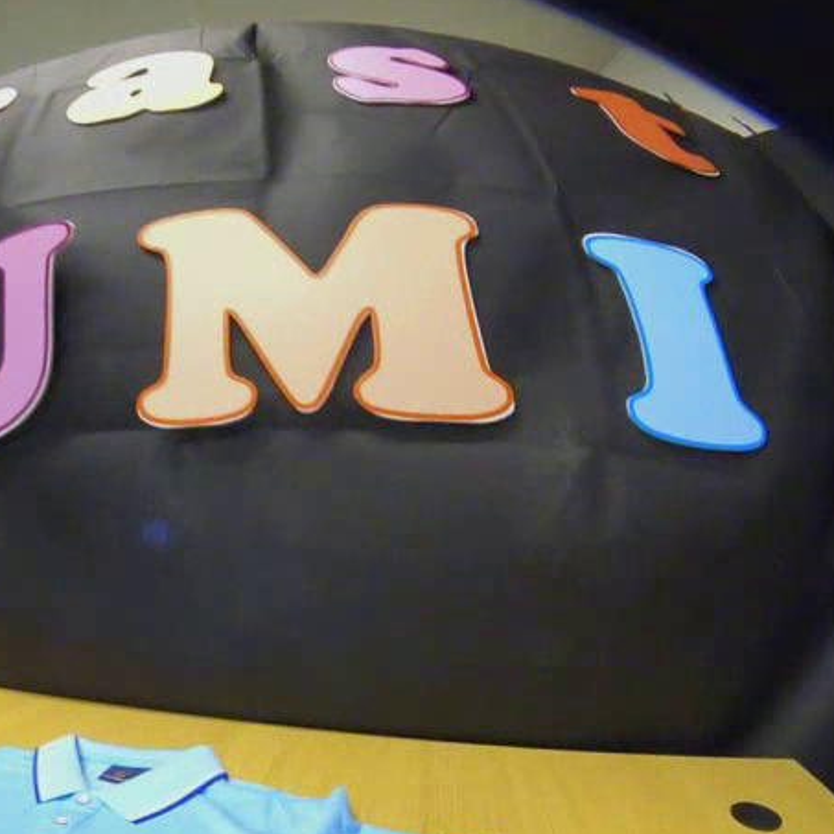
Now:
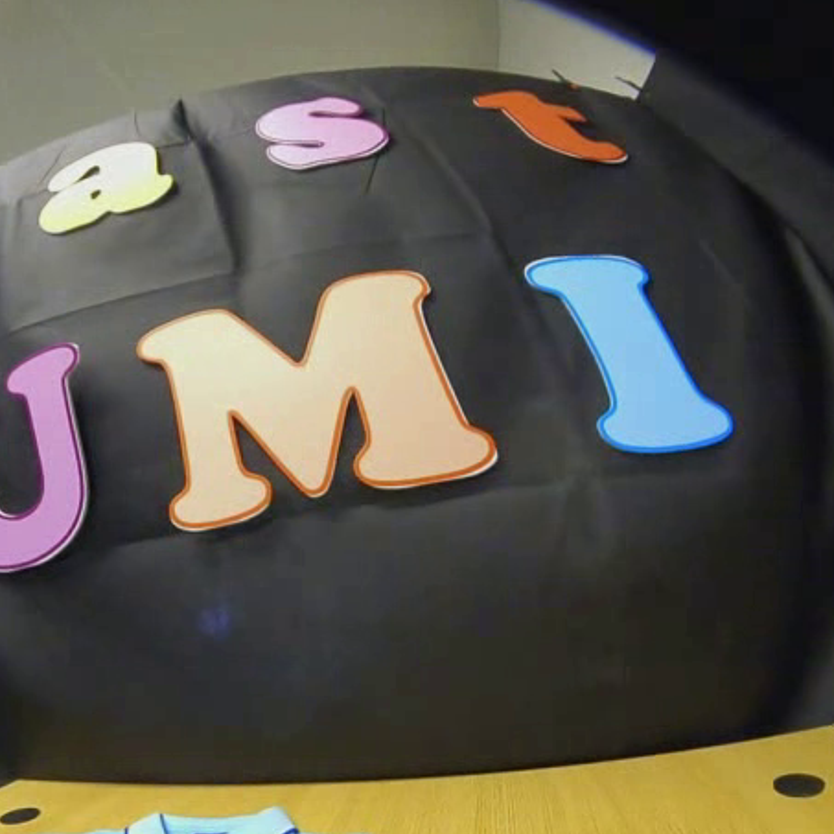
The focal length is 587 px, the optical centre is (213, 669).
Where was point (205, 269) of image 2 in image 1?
[234, 172]
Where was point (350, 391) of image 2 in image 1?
[367, 311]
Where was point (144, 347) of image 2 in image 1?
[147, 235]
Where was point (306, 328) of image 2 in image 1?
[332, 243]
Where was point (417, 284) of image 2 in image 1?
[464, 225]
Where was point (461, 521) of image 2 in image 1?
[459, 469]
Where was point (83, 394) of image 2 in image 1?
[68, 274]
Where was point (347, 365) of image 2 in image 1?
[369, 285]
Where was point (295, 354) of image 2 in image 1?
[314, 265]
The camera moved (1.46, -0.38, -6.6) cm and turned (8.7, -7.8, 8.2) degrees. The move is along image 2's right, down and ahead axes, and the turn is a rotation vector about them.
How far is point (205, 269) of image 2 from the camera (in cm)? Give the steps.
Match in image 1: (234, 172)
Lens distortion: too large to triangulate
Depth by eye ≈ 58.9 cm
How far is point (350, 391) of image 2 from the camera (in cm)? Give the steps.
Match in image 1: (367, 311)
Lens distortion: too large to triangulate
Depth by eye ≈ 56.4 cm
